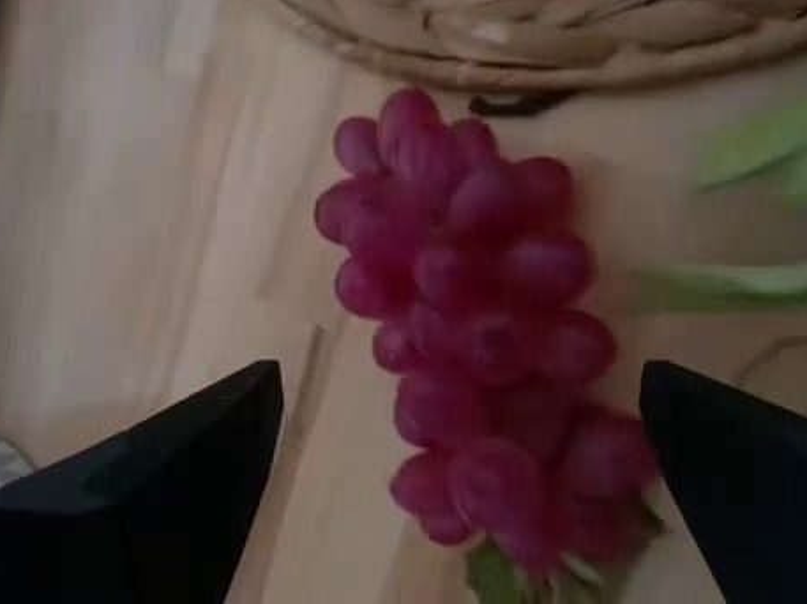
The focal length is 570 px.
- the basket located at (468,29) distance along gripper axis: 8.5cm.
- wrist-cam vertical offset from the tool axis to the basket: 7.1cm up.
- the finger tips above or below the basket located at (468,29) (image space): Below.
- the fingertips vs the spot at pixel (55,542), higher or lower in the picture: Higher.
